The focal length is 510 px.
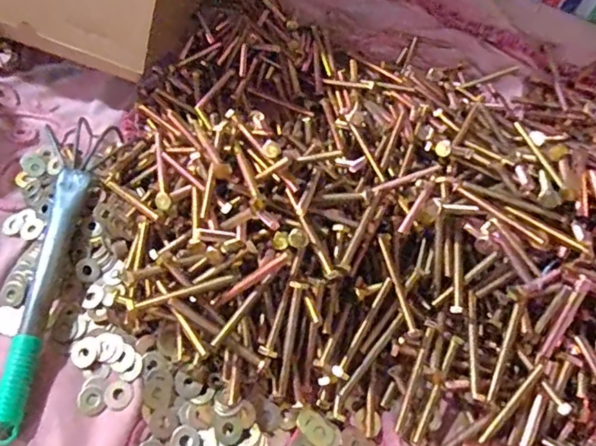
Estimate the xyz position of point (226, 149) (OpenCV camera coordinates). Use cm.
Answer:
(-7.5, -7.7, 52.1)

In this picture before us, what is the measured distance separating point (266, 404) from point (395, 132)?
0.335 metres

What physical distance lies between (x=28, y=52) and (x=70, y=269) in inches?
14.98

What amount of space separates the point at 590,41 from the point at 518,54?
6.60 inches

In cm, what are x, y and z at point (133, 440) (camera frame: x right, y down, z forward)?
(-14.3, 18.6, 44.4)

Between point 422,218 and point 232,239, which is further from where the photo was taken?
point 422,218

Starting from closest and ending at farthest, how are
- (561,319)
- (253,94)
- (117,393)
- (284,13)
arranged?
(117,393) → (561,319) → (253,94) → (284,13)

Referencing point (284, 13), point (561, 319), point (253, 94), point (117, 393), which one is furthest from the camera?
point (284, 13)

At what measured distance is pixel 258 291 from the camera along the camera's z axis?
1.565ft

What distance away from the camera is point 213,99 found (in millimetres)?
635

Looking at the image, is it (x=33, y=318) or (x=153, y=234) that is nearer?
(x=33, y=318)

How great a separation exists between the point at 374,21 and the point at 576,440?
0.632 meters

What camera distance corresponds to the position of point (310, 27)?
0.766 meters

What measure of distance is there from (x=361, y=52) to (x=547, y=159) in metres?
0.333

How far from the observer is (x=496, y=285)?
0.549m

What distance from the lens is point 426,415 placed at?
49.7 cm

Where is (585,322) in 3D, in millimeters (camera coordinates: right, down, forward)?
(269, 92, 527)

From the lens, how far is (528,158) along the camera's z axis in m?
0.593

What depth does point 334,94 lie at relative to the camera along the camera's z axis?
0.699 meters

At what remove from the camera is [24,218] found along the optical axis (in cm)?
53.8

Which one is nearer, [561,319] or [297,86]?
[561,319]

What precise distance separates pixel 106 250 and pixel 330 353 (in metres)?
0.248

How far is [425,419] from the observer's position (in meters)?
0.494
